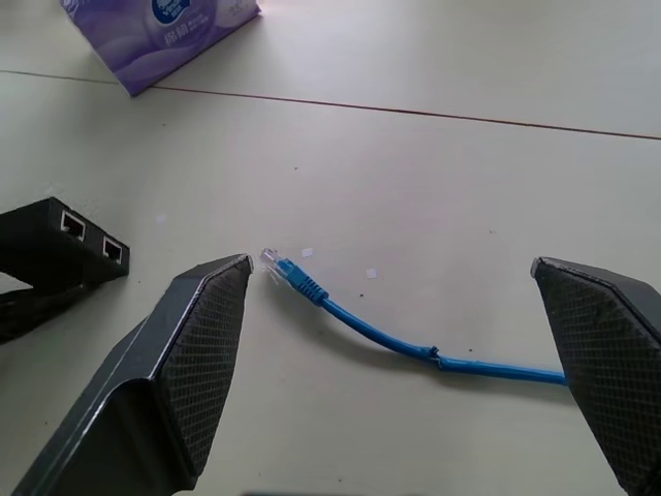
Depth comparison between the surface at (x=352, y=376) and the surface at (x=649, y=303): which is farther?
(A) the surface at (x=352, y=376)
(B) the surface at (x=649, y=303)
(A) the surface at (x=352, y=376)
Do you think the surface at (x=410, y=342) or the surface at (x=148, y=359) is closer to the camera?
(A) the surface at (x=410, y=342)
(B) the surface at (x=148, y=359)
(B) the surface at (x=148, y=359)
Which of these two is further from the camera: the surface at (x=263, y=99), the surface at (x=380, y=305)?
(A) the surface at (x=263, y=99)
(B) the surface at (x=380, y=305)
(A) the surface at (x=263, y=99)
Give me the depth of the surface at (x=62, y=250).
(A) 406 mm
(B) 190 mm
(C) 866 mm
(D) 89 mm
(B) 190 mm
